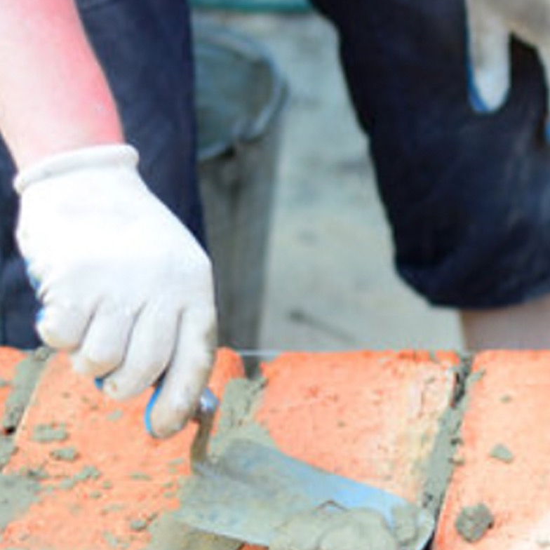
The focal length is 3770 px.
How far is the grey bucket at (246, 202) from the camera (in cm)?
313.8
